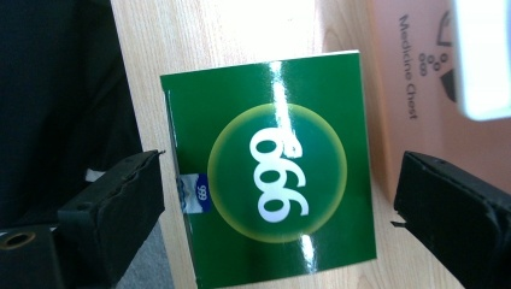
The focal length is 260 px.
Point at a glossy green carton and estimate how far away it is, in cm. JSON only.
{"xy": [266, 118], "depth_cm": 9.8}
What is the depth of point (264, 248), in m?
0.103
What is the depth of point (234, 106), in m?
0.096
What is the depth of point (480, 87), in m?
0.074
